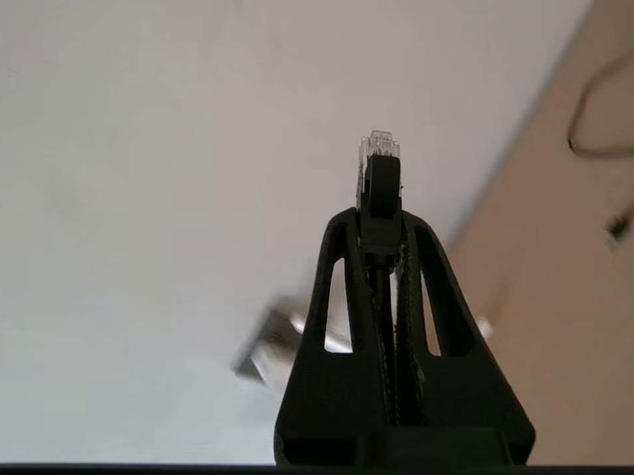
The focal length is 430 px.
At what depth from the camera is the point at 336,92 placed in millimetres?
454

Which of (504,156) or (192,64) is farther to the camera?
(504,156)

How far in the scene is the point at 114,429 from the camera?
0.474 m

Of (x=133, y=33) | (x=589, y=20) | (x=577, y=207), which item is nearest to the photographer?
(x=133, y=33)

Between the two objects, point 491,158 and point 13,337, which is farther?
point 491,158

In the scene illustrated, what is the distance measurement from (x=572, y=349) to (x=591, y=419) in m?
0.063

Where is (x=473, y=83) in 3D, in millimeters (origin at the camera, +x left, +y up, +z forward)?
(-190, 188, 513)

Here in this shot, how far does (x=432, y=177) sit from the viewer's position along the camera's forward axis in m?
0.529

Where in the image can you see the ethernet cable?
[379,177]

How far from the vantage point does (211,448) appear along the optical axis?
524mm

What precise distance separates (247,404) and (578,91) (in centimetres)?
55.9

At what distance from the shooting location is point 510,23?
1.669 feet

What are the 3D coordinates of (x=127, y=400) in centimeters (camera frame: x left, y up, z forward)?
(20.4, -17.6, 47.0)

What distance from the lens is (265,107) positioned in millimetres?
433

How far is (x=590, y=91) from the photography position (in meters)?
0.496

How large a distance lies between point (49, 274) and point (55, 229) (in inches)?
1.74

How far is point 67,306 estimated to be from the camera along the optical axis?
0.422 meters

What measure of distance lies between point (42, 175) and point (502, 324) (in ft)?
1.553
